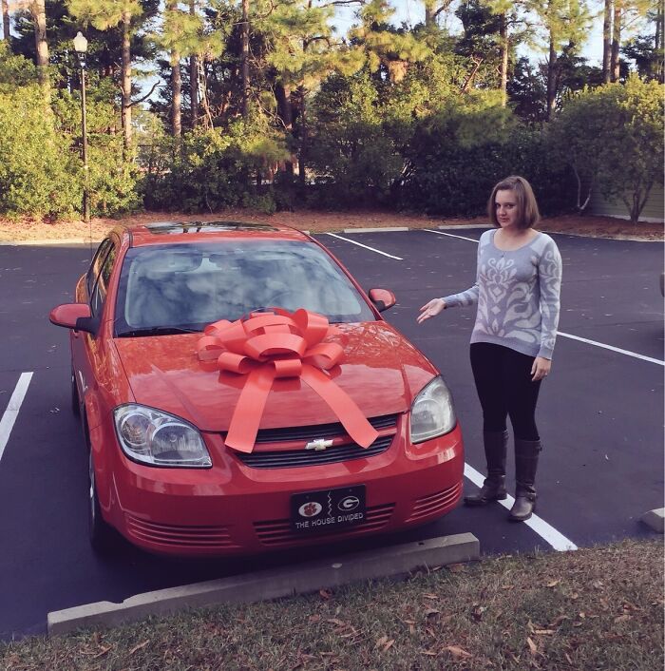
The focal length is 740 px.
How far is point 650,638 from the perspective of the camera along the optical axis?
291 centimetres

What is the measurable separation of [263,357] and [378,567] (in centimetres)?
109

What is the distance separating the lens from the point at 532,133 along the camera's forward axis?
2536 centimetres

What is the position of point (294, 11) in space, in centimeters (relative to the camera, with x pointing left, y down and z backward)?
(124, -1040, -2392)

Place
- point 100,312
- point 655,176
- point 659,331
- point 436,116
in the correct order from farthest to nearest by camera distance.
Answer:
1. point 436,116
2. point 655,176
3. point 659,331
4. point 100,312

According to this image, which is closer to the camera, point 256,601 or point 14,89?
point 256,601

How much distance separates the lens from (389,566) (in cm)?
339

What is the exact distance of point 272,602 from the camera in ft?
10.5

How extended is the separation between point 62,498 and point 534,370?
2764 mm

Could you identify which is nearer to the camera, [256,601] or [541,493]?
[256,601]

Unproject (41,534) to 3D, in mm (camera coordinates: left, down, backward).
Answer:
(1520, 1039, -3883)

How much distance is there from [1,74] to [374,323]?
2254 cm

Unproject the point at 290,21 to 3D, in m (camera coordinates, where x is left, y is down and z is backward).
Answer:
(1.35, -10.05, -23.81)

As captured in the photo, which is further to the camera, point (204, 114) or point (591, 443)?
point (204, 114)

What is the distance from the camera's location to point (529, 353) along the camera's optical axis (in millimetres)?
3814

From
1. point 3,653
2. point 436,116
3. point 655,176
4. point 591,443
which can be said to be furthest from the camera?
point 436,116

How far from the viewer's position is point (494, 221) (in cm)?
392

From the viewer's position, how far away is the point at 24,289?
38.9 feet

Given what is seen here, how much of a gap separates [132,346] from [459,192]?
2233cm

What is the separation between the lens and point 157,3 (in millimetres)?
25625

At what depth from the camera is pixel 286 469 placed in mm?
3078

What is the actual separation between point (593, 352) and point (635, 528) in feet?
13.1

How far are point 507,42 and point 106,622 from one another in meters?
28.2
